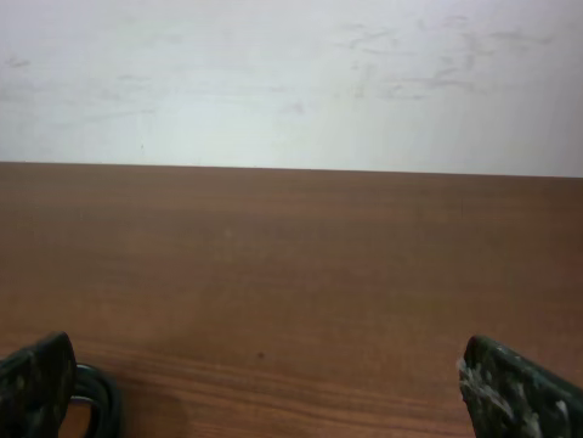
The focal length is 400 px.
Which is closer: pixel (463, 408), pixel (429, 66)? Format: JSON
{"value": "pixel (463, 408)"}
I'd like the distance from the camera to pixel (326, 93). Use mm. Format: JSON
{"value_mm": 574}
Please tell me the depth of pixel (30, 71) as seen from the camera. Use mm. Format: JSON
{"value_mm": 612}
